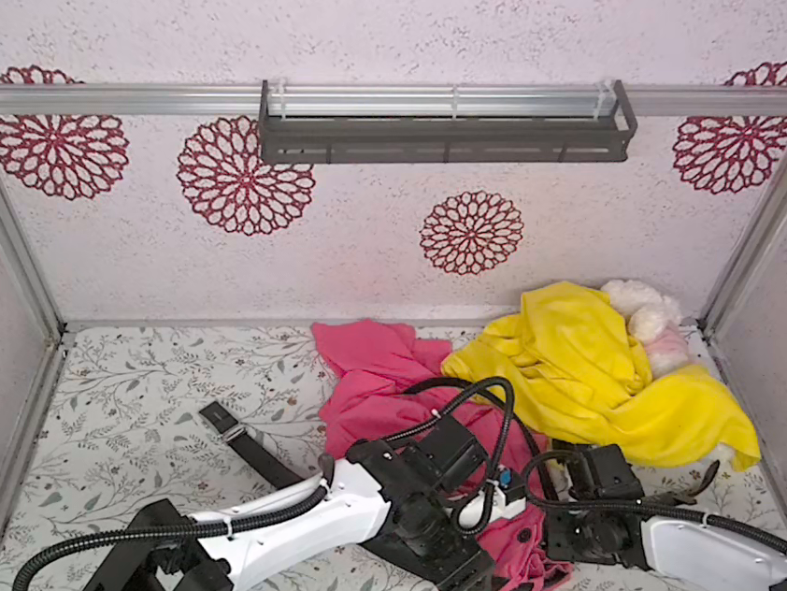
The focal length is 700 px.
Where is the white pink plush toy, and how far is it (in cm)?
(670, 341), 106.9 cm
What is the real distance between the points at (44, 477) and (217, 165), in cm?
53.2
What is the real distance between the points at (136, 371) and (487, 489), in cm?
67.1
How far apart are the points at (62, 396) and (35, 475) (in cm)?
15.3
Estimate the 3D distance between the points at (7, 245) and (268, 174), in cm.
43.8
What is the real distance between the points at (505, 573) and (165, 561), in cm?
46.2
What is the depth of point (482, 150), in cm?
91.0
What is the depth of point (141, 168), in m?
1.042
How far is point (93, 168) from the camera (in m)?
1.040
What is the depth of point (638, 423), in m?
1.000
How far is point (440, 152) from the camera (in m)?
0.891
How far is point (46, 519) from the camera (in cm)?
99.2
